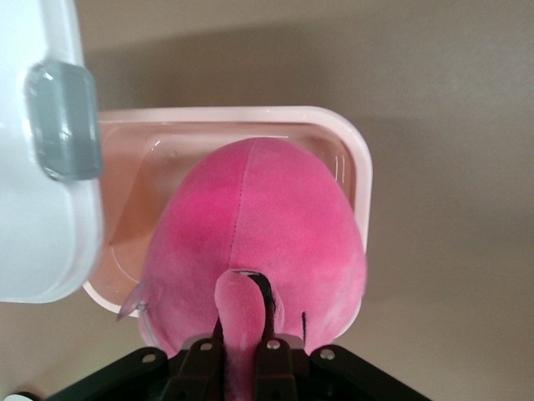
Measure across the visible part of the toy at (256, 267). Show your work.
Actual size ≈ 12.5 cm
Edges: (168, 205), (345, 330)
Apparent size = √((345 - 168)² + (330 - 205)²) = 217 px
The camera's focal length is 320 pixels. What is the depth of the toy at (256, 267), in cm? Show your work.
Distance from the camera = focal length × actual size / apparent size = 320 × 12.5 / 217 = 18.4 cm
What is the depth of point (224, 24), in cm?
40.7
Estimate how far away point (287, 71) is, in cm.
40.3
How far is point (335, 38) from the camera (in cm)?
38.1
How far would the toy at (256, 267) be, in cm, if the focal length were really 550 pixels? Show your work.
Distance from the camera = focal length × actual size / apparent size = 550 × 12.5 / 217 = 31.7 cm
